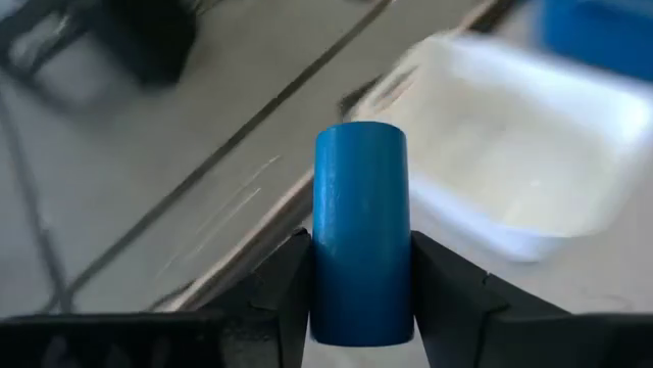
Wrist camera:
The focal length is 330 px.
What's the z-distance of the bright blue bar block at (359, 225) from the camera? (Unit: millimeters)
Estimated at 91 mm.
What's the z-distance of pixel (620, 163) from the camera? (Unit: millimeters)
Estimated at 288 mm.
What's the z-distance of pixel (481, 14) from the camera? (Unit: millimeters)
Estimated at 403 mm.
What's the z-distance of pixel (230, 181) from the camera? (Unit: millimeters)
Estimated at 1526 mm.
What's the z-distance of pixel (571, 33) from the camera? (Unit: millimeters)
Estimated at 344 mm.
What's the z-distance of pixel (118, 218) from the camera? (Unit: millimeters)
Estimated at 1628 mm.
